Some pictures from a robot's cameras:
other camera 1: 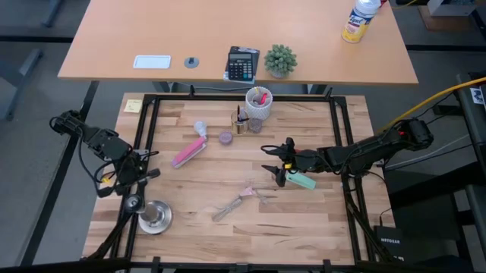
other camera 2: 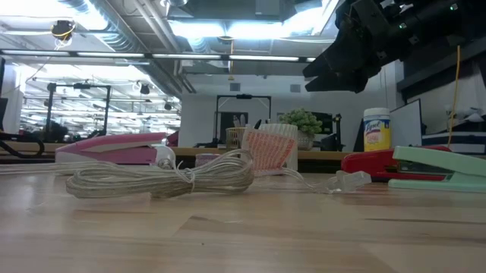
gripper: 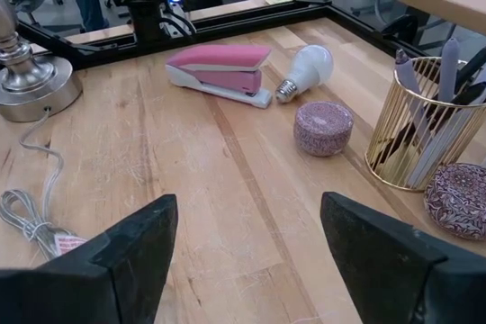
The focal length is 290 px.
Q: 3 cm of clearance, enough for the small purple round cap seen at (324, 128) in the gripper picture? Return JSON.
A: {"answer": false}
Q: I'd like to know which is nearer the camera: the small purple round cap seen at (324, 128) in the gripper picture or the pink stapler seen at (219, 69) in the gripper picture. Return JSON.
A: {"answer": "small purple round cap"}
